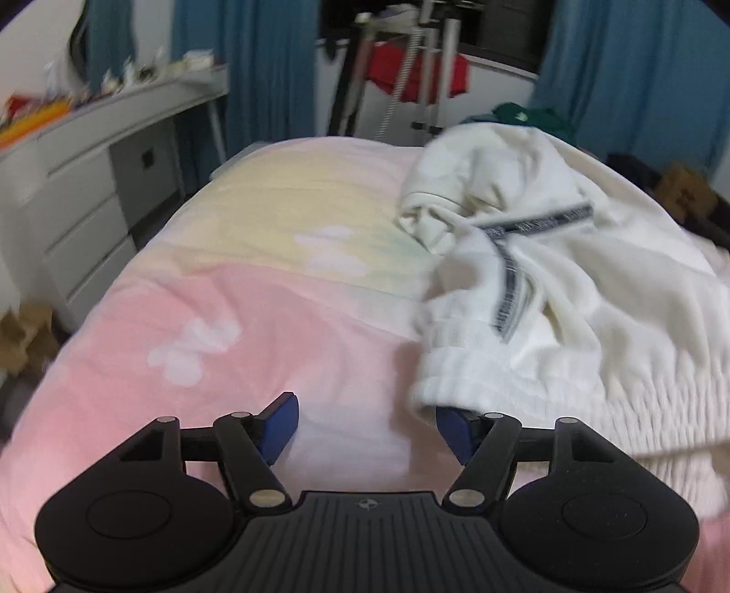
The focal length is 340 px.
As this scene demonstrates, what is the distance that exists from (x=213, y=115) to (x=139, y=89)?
0.678 meters

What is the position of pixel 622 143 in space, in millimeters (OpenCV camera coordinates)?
(1340, -910, 1252)

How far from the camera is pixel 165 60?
3.485 ft

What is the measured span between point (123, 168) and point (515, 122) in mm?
1881

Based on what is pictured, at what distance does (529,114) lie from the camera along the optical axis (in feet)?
3.674

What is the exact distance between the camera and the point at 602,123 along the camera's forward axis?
48.09 inches

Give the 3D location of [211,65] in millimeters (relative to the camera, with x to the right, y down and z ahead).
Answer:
(-760, -1192, 1153)

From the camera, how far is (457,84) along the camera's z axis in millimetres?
1094

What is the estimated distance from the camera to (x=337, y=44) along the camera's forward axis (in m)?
1.305

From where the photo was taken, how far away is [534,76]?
4.033 ft

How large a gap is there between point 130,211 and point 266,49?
1131mm

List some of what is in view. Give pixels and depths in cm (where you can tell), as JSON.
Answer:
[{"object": "red cloth", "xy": [419, 72], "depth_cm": 103.0}, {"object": "dark striped tape", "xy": [510, 285]}]

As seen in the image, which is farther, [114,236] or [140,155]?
[140,155]

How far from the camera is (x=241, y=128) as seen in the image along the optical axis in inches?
61.94

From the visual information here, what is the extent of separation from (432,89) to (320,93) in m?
0.722

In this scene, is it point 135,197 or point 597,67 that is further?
point 135,197

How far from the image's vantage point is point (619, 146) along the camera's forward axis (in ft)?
4.159

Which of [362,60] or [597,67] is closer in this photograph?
[362,60]
